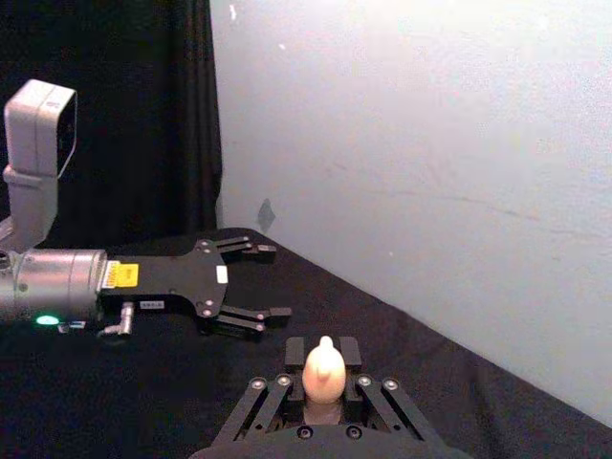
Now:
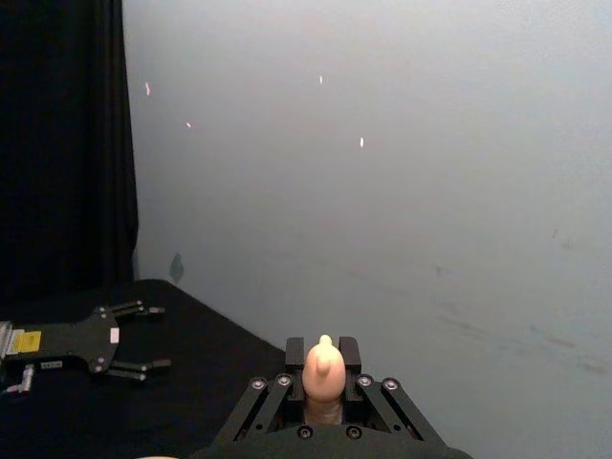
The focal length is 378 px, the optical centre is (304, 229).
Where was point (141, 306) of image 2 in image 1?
[248, 242]
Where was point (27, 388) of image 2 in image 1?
[126, 330]
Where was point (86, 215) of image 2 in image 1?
[170, 160]
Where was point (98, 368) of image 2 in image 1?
[207, 313]
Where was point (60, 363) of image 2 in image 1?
[162, 304]
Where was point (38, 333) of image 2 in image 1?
[136, 266]
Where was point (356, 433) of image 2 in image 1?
on the gripper
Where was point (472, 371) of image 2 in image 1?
out of view
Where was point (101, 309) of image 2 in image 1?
[204, 243]
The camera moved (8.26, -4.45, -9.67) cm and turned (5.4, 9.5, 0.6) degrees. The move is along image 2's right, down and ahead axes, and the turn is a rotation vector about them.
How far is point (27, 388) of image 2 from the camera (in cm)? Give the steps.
Match in image 1: (126, 330)
Lens distortion: small
With the camera's turn undone = (126, 330) rotated by (-5.4, -9.5, -0.6) degrees = (36, 385)
Disparity in x = 36 - 27 = 9 px, too small to triangulate
Depth by eye ≈ 34.3 cm
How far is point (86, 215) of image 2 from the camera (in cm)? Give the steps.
Match in image 1: (170, 160)
Lens distortion: small
With the camera's turn undone = (170, 160) rotated by (-5.4, -9.5, -0.6) degrees = (96, 194)
Disparity in y = 194 - 215 = -21 px
Pixels from centre = 194 - 229 = -35 px
Depth = (focal length × move down - pixels from centre × move ahead) / disparity = (378 × (-4.45) - (-35) × (-9.67)) / (-21) = (-1682.1 - 338.45) / (-21) = -2020.55 / (-21) = 96.2 cm
